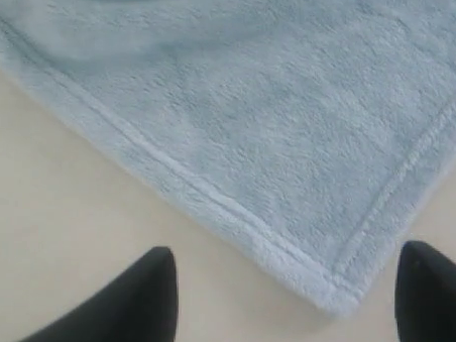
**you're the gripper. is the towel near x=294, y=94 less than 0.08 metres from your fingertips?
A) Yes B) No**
B

